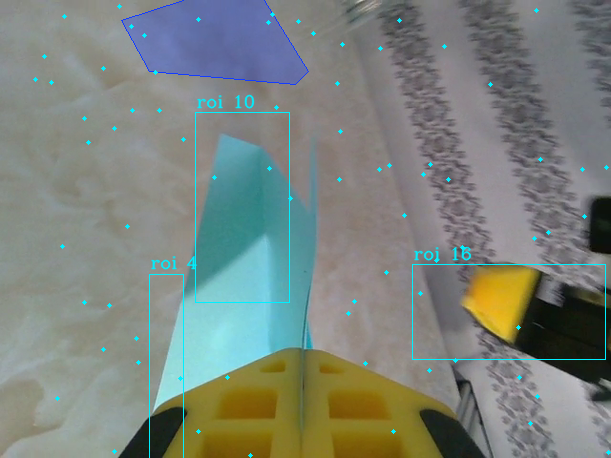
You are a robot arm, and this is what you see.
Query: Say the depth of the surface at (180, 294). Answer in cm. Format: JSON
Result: {"estimate_cm": 23.4}
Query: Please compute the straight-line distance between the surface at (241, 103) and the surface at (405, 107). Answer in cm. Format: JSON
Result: {"estimate_cm": 44.7}
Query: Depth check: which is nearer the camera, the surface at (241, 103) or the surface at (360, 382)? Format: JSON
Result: {"estimate": "surface at (360, 382)"}
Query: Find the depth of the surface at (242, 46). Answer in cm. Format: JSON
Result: {"estimate_cm": 36.4}
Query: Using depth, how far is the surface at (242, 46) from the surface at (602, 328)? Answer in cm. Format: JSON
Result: {"estimate_cm": 37.5}
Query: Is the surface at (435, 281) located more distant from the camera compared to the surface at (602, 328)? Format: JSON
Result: {"estimate": true}
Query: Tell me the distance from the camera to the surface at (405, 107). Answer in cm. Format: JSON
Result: {"estimate_cm": 69.2}
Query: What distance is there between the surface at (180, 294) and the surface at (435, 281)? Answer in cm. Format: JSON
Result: {"estimate_cm": 56.5}
